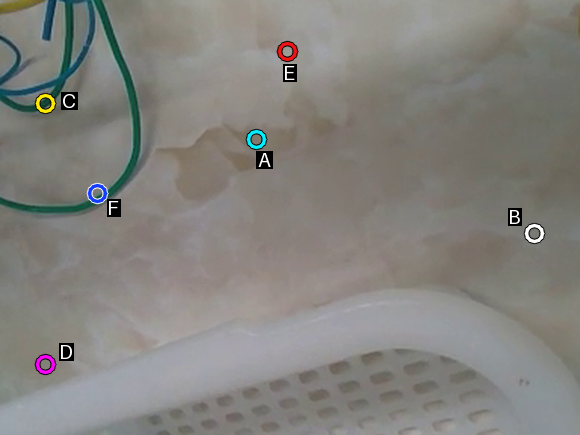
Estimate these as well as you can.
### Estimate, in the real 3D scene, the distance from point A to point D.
roughly 18.5 centimeters

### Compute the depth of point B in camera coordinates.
roughly 21.2 centimeters

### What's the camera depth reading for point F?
roughly 27.3 centimeters

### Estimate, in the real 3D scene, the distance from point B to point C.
roughly 21.1 centimeters

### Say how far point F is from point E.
roughly 11.2 centimeters

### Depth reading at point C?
roughly 26.7 centimeters

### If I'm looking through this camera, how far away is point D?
roughly 32.2 centimeters

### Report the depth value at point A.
roughly 23.8 centimeters

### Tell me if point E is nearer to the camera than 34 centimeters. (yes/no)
yes

